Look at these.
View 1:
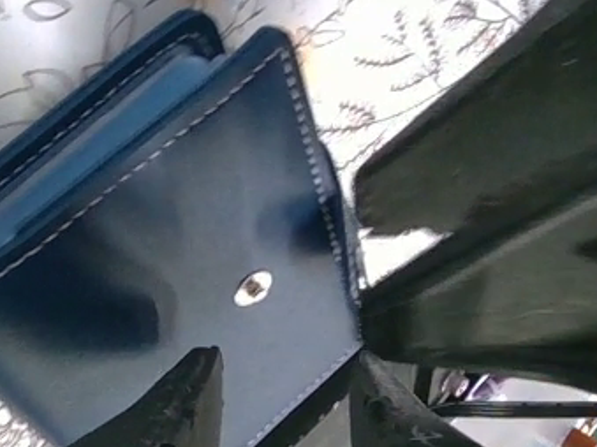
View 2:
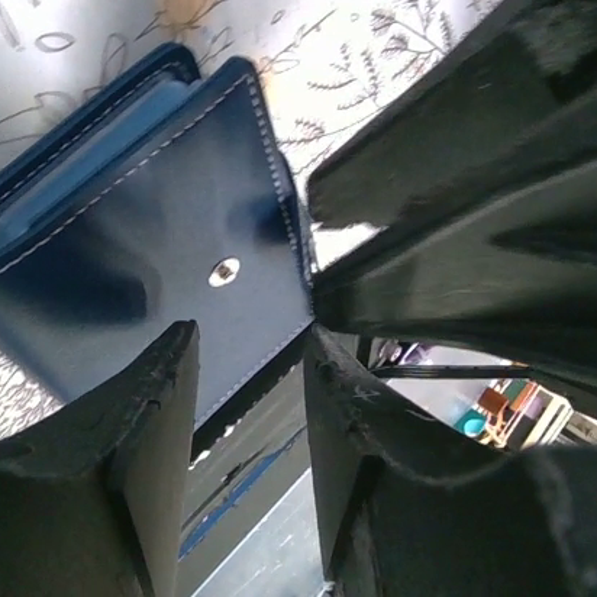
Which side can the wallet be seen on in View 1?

left

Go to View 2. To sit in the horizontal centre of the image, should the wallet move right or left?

right

